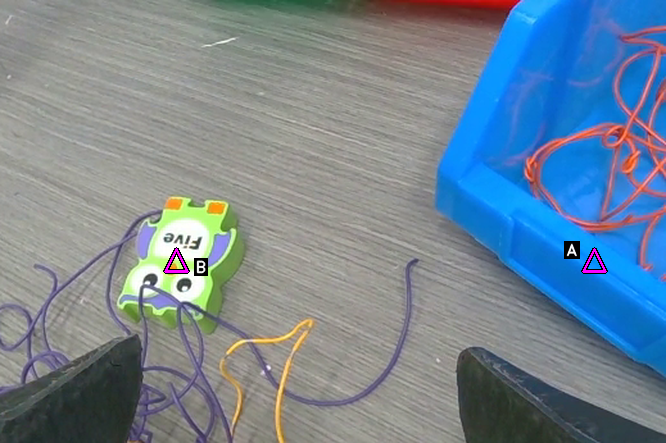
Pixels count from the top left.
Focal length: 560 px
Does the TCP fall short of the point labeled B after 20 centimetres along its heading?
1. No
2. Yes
1
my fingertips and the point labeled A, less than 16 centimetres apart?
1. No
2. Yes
2
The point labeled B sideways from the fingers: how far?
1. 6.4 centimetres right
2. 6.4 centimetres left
2
